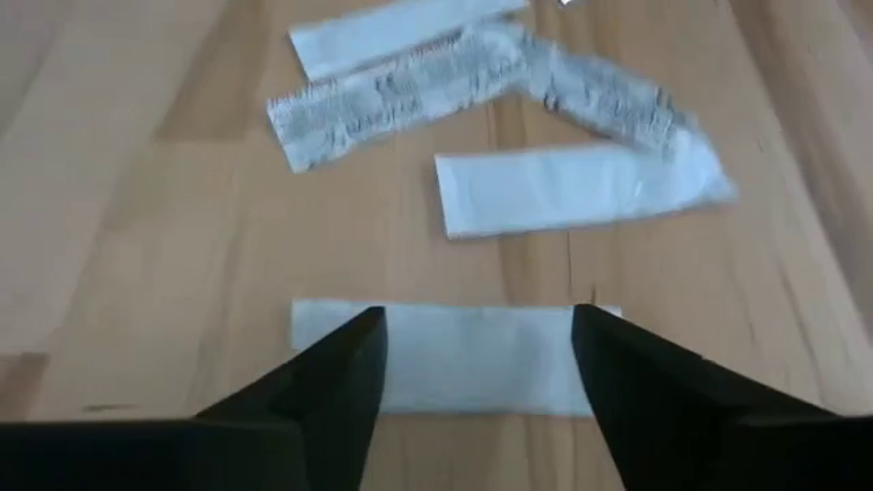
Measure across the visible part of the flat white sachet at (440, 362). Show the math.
True span ≈ 2.8 cm
Edge pixels: (439, 413), (443, 306)
Span in the image = sqrt((443 - 439)^2 + (413 - 306)^2) = 107 px
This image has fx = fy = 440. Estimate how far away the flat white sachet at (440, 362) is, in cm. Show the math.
Depth = focal length * true span / span in the image = 440 * 2.8 / 107 = 11.5 cm
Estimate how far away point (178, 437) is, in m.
0.034
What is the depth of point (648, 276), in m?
0.127
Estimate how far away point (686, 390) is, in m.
0.065
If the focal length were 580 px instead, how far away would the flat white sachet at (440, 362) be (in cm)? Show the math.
Depth = focal length * true span / span in the image = 580 * 2.8 / 107 = 15.2 cm
